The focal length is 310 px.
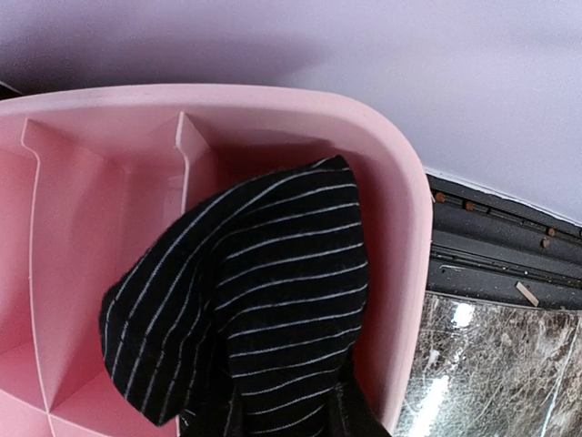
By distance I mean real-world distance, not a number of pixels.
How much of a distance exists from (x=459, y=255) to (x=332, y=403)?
0.469 feet

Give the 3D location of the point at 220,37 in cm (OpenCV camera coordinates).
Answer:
(-2.4, -7.0, 10.6)

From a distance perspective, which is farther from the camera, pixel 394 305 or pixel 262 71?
pixel 262 71

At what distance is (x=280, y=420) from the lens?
0.064 meters

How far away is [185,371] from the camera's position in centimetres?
6.5

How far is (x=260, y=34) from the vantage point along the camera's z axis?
0.099 meters

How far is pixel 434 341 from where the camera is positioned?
6.00 inches

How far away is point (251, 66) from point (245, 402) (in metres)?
0.123

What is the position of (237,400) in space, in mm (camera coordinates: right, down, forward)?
(-11, 45, 67)

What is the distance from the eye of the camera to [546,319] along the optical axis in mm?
153

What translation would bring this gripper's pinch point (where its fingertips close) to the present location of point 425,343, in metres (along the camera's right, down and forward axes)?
(0.079, 0.018, 0.059)

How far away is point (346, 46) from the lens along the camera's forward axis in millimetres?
97

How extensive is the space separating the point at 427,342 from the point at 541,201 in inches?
5.51

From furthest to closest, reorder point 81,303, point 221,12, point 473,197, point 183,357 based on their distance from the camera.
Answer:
point 473,197 → point 81,303 → point 221,12 → point 183,357

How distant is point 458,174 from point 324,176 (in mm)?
147

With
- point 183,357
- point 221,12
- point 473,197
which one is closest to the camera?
point 183,357

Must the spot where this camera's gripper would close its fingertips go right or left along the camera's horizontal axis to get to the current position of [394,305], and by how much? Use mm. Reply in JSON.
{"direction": "right", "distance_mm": 28}

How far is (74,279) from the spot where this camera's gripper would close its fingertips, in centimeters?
9.3

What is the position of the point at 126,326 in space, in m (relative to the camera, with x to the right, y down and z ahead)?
(-0.035, 0.024, 0.061)

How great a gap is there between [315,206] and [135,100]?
2.26 inches

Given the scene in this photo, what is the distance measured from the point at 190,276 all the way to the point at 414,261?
5.2cm

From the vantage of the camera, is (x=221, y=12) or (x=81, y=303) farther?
(x=81, y=303)

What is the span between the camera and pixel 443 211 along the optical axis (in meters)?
0.181

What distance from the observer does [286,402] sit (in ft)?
0.211

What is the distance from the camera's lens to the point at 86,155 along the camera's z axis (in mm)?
112

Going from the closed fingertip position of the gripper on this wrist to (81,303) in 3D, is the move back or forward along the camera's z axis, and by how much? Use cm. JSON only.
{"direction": "forward", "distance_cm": 1.9}

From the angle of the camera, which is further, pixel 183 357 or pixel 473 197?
pixel 473 197
